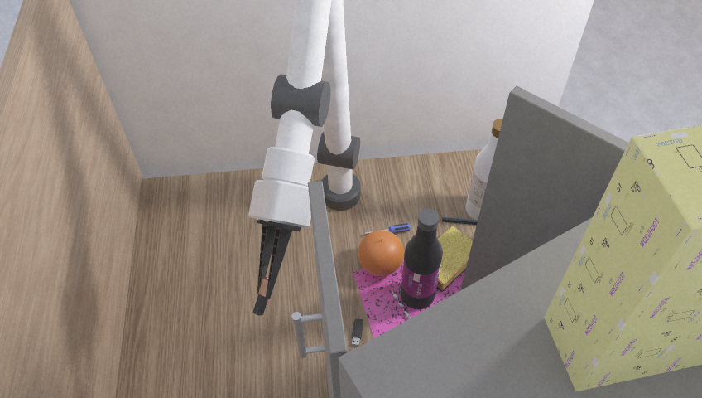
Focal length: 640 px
Q1. Is the screwdriver at 396,228 or the battery at 262,298 the nearer one?
A1. The battery

Q2. Can you tell how far point 414,293 is from the camera (cm)?
A2. 107.4 centimetres

Q3. What distance separates the bottle at 422,263 from the camera (cm)?
A3. 100.0 centimetres

Q4. depth from camera for the plug at 357,332
Give it in cm.
A4. 108.1 centimetres

Q5. Estimate the camera's range to point 351,157. Give it in cm.
A5. 113.0 centimetres

Q6. Give an estimate of the distance between point 434,293 and the battery at 262,298. Give it in cm.
A6. 36.7 centimetres

